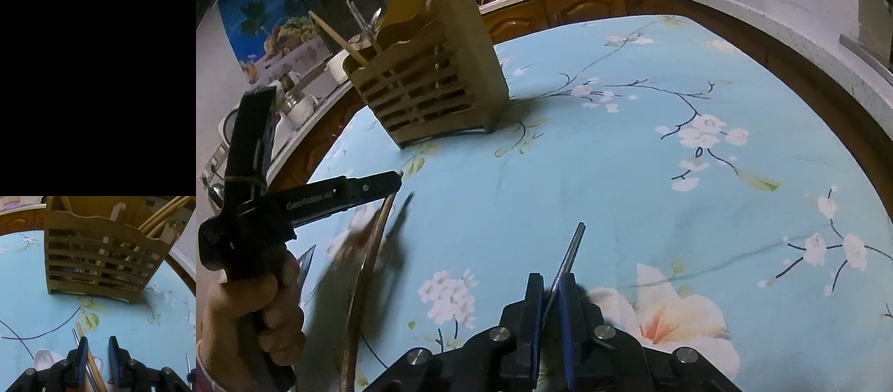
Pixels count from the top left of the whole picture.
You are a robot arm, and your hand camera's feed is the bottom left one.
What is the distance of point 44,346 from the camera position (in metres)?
0.124

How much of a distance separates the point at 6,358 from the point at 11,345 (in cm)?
1.9

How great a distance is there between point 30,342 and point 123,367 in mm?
114

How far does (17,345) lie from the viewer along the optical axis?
0.376 feet

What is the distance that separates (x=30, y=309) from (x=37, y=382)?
11.5 centimetres

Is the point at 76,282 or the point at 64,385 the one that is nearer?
the point at 64,385

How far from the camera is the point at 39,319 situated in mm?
146

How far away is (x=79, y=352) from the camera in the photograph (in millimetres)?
93

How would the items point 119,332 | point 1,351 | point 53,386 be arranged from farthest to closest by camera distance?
point 119,332 > point 1,351 > point 53,386

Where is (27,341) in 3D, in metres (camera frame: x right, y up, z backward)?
(-0.088, -0.056, -0.122)

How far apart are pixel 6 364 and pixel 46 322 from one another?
3.17 inches

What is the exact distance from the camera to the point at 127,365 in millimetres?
73

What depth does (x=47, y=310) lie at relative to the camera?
0.160 metres

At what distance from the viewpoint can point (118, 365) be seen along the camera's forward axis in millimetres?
76

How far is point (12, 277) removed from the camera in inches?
7.41

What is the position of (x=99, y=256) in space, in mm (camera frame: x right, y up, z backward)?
(2, 44, -138)

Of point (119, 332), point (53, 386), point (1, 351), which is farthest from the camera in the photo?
point (119, 332)

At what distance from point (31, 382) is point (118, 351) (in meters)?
0.077

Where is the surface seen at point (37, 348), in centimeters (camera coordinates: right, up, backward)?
(-7.3, -6.4, -11.9)

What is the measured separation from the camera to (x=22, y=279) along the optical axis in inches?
7.47

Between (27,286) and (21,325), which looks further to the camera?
(27,286)

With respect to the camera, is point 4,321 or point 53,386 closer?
point 53,386

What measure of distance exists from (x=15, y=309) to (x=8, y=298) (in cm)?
3.0
